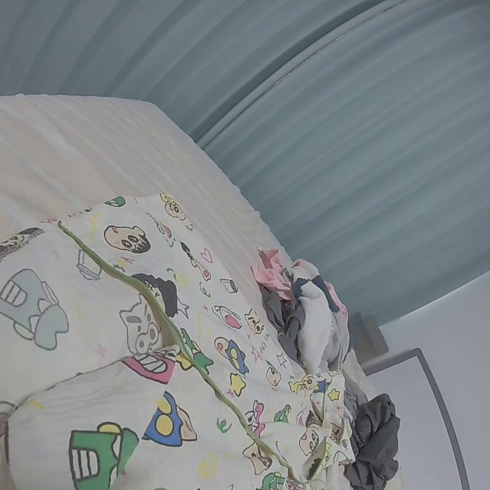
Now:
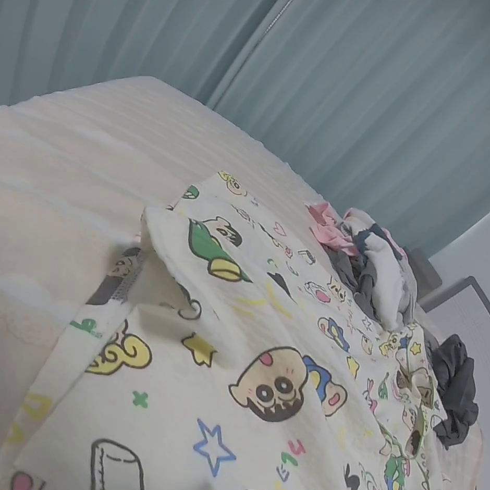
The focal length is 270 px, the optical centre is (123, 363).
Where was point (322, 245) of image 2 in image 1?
[259, 284]
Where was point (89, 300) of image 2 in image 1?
out of view
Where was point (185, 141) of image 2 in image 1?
[146, 163]
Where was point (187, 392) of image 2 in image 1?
[20, 346]
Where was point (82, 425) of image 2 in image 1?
out of view
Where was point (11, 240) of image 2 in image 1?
out of view
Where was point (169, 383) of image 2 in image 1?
[4, 334]
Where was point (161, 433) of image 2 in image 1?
out of view
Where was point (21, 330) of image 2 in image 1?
out of view
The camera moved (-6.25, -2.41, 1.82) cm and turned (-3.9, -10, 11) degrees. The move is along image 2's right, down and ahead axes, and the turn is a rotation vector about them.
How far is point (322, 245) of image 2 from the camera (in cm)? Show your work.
In image 1: (259, 284)
Lens distortion: too large to triangulate
Depth ≈ 41.5 cm
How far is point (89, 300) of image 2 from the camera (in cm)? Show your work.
In image 1: out of view, so can't triangulate
Depth ≈ 13.4 cm
